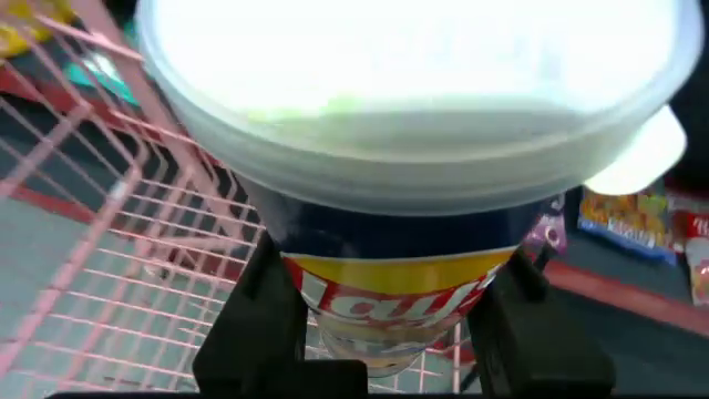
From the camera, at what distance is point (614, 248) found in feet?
1.838

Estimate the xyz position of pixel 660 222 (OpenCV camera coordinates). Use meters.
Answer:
(0.482, 0.029, 0.567)

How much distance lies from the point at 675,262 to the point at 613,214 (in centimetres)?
12.0

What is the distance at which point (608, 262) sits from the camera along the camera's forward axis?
0.549 m

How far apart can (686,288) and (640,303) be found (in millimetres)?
69

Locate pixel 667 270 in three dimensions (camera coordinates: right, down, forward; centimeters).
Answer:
(48.3, 10.4, 55.7)

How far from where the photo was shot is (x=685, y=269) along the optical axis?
1.841 feet

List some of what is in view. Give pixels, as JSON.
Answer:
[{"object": "can", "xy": [400, 261]}]

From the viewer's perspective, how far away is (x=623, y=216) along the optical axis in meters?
0.558

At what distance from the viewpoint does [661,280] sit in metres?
0.548

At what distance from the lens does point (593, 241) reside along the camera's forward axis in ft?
1.841

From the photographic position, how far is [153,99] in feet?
1.070

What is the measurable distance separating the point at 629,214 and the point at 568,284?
0.490ft

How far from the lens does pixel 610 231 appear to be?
1.780ft
